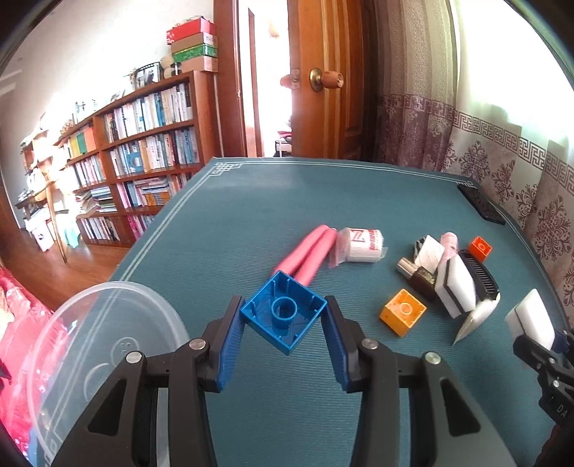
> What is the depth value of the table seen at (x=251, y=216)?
329 millimetres
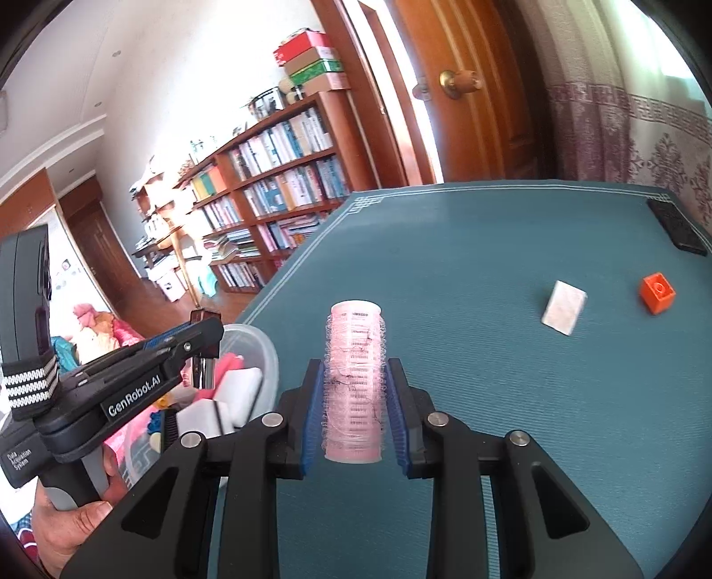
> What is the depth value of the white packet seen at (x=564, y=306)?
184 millimetres
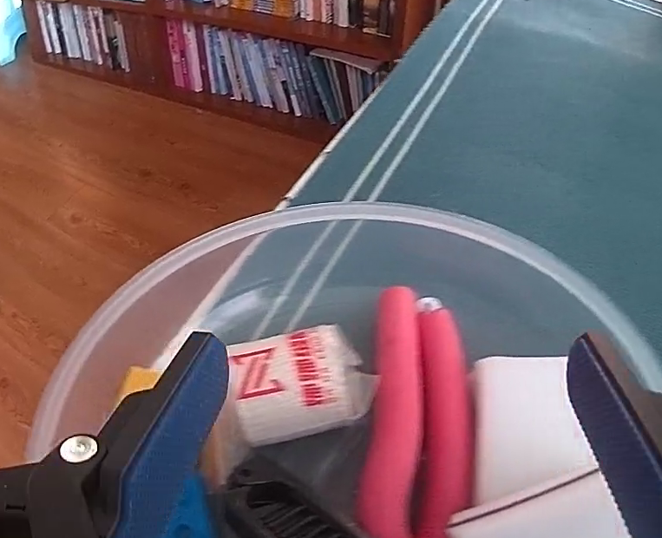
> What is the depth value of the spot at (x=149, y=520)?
76 millimetres
